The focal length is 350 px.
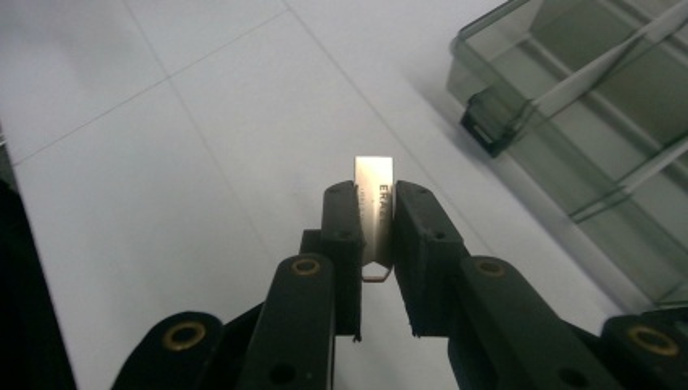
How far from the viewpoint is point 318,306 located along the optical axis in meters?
0.060

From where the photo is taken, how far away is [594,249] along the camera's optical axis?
6.46 inches

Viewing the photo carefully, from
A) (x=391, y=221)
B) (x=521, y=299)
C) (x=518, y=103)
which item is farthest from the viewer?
(x=518, y=103)

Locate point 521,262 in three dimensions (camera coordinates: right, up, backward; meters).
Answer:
(0.084, -0.032, -0.167)

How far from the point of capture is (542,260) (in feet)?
0.544

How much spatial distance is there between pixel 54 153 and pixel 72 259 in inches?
2.81

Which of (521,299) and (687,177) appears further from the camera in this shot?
(687,177)

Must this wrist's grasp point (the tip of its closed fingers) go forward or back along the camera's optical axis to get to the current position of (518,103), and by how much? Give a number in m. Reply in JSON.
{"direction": "forward", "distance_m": 0.038}

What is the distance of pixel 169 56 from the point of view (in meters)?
0.231

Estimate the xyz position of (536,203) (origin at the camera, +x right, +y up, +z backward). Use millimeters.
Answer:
(96, -5, -175)

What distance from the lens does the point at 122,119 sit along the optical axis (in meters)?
0.218

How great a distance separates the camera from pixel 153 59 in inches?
9.12

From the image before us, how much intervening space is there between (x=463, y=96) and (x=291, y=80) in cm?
10.1

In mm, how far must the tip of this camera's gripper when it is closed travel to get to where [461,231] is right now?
80

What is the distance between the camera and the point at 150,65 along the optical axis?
0.754 feet

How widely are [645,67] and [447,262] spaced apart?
16.4 centimetres

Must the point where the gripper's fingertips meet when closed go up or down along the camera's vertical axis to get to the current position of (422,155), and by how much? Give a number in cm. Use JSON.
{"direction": "up", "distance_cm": 2.8}

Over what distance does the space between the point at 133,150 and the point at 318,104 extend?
0.373 feet

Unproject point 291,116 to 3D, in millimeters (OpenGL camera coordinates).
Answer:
(-31, 46, -207)

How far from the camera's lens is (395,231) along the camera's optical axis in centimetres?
9.7

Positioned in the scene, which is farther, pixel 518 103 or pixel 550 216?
pixel 550 216

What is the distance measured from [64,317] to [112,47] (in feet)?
0.569

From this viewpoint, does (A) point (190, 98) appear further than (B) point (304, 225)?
Yes

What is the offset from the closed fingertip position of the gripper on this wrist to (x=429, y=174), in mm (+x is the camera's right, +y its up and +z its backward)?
(36, 17, -74)

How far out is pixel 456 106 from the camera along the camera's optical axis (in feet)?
0.649

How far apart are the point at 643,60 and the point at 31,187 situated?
0.330 meters

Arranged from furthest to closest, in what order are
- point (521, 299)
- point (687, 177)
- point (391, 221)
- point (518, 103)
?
point (687, 177), point (518, 103), point (391, 221), point (521, 299)
